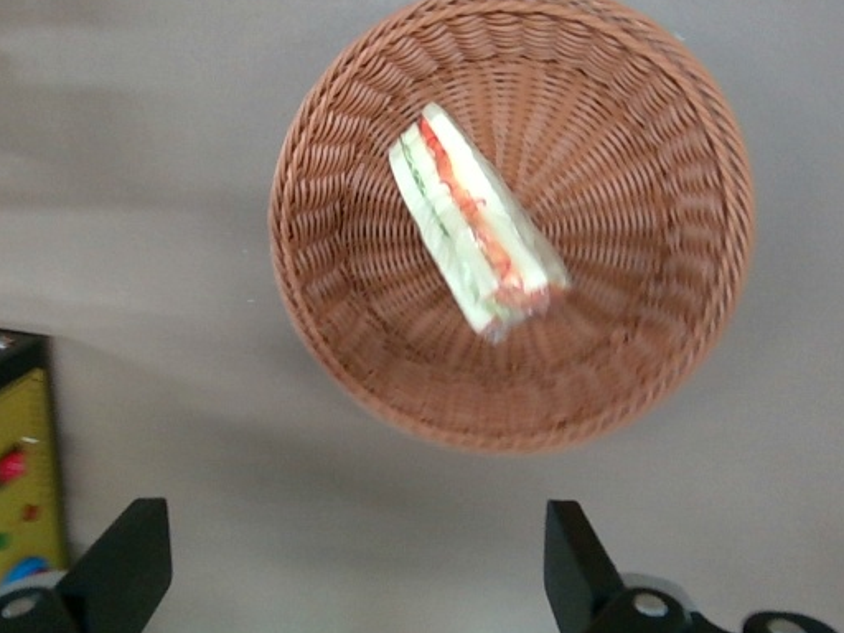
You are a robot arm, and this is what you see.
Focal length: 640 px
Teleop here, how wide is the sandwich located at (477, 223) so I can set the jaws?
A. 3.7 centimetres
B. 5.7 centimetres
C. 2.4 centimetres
B
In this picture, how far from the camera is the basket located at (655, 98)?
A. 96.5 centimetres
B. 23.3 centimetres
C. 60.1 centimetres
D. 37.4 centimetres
D
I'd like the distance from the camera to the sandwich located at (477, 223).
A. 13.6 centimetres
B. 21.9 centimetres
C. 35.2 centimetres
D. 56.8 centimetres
C
